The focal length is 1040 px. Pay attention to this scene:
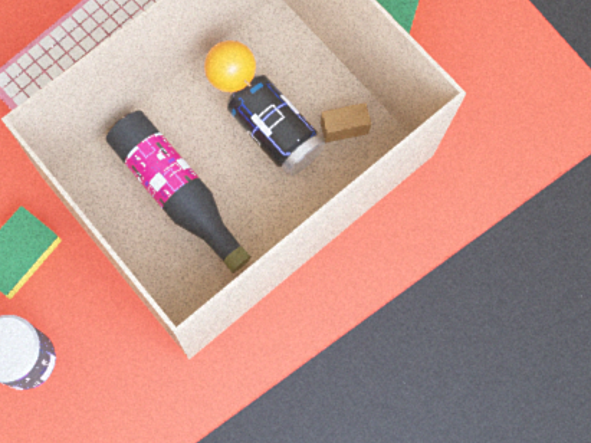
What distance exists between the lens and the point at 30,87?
1.319 meters

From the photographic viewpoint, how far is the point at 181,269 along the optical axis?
128.2 cm

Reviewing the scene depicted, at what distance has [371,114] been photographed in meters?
1.341

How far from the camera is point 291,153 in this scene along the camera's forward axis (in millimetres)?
1263

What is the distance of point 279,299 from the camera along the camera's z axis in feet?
4.203

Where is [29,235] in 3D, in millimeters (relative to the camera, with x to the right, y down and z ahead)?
(-327, 17, 1261)

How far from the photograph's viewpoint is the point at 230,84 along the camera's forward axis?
1.239m

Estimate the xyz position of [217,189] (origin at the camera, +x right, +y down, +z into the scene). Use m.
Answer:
(-0.098, -0.041, 1.309)

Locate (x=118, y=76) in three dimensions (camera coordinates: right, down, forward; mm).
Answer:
(-210, -171, 1214)

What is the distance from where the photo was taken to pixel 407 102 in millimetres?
1265

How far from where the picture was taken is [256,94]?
1271 millimetres

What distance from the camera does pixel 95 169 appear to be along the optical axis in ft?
4.297
